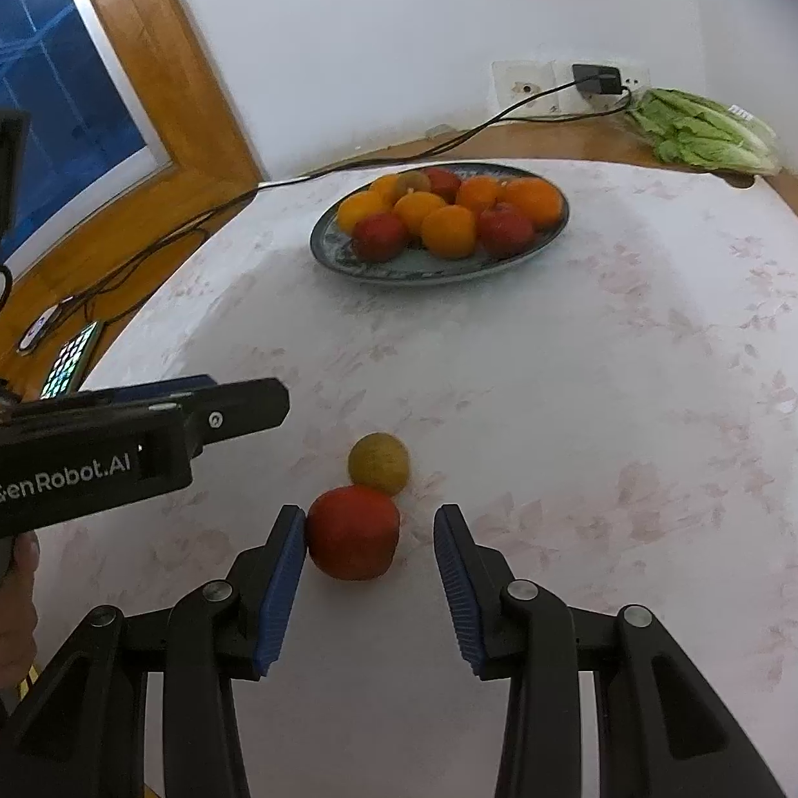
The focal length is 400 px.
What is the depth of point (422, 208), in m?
0.216
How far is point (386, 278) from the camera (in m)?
0.215
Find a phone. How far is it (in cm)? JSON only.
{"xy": [66, 378], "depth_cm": 29.4}
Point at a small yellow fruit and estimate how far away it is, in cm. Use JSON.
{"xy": [380, 465], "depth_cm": 13.4}
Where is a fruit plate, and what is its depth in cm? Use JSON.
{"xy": [412, 267], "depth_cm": 22.3}
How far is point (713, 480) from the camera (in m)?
0.109
